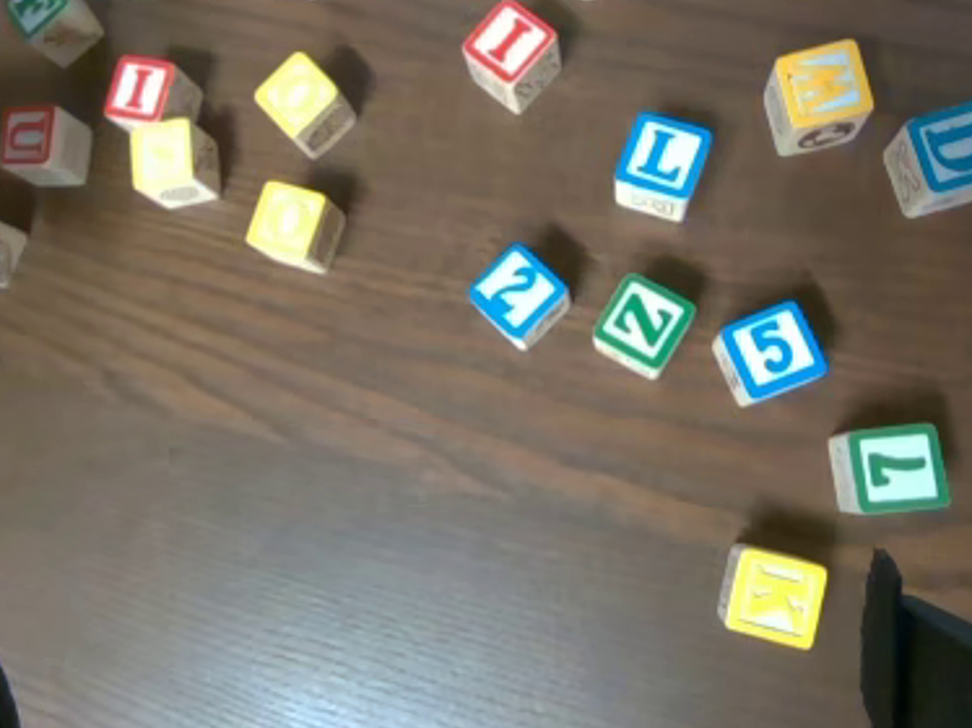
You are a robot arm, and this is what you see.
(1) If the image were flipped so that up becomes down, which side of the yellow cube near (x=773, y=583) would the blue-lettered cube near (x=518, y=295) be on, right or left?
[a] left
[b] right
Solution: a
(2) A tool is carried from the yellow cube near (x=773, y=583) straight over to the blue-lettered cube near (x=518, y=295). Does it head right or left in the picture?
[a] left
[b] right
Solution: a
